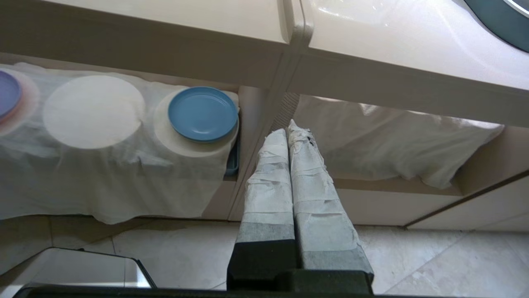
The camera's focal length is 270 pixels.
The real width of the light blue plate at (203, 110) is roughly 193mm.
